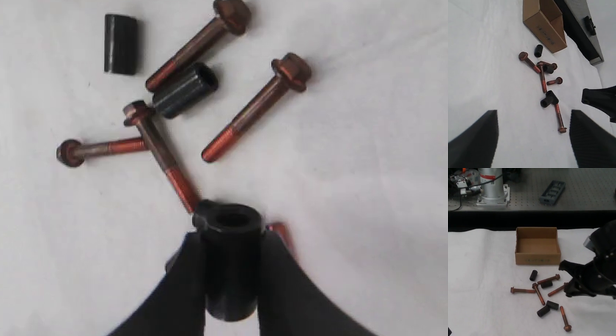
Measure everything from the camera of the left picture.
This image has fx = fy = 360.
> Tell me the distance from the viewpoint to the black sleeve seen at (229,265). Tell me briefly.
It's 4.0 in away.
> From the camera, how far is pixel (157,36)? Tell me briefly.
8.1 in from the camera.
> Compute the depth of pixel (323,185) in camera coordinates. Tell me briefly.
I'd estimate 6.8 in.
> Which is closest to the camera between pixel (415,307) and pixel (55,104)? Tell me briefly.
Pixel (415,307), by the look of it.
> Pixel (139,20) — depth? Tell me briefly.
The depth is 8.3 in.
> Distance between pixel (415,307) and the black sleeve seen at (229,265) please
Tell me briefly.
About 4.2 in apart.
